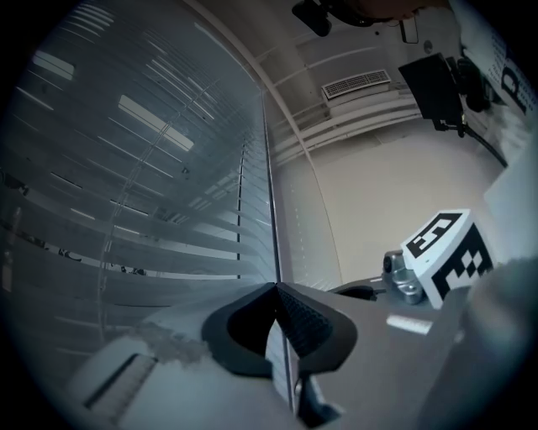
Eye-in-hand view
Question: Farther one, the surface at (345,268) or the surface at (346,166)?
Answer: surface at (346,166)

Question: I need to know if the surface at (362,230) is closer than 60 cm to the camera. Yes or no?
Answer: No

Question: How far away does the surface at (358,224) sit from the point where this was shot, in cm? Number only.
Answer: 145

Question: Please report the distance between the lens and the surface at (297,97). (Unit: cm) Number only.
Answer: 160

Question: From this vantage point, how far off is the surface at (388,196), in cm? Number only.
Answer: 132

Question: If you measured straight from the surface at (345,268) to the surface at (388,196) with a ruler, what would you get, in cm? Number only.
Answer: 111

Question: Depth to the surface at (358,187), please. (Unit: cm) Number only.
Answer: 157

